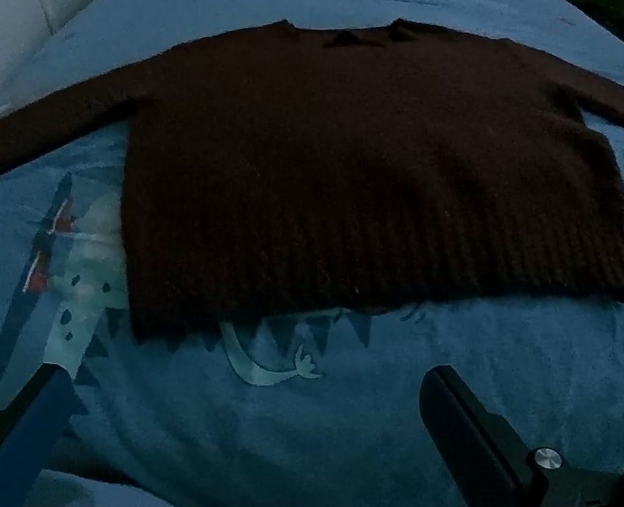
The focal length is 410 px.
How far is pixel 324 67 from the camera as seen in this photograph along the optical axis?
0.437 metres

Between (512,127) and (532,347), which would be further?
(512,127)

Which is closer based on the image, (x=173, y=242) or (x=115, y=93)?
(x=173, y=242)

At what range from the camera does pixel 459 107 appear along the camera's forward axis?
37.6 centimetres

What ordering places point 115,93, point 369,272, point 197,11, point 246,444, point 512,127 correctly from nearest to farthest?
point 246,444 < point 369,272 < point 512,127 < point 115,93 < point 197,11

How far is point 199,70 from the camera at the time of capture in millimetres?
447

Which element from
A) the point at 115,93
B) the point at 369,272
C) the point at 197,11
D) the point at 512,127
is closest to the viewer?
the point at 369,272

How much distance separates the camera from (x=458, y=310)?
0.265m

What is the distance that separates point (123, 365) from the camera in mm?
247

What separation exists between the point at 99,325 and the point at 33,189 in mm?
209

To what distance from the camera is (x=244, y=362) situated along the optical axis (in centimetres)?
25.1

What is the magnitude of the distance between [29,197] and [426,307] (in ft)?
1.281

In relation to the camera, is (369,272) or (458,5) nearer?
(369,272)

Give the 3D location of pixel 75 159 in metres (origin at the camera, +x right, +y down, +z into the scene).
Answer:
(-0.250, -0.102, 0.381)

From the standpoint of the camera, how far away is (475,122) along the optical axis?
1.171 feet

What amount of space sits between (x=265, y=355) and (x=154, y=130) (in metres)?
0.255

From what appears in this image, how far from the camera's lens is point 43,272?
295 millimetres

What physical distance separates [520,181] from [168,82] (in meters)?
0.389

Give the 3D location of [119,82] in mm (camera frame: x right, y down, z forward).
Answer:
(-243, -224, 459)

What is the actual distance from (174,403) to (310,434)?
0.281 feet

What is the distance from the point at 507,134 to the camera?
344 millimetres

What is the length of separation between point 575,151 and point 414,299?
9.14 inches

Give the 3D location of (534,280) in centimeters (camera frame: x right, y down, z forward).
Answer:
(16.1, 1.9, 26.6)
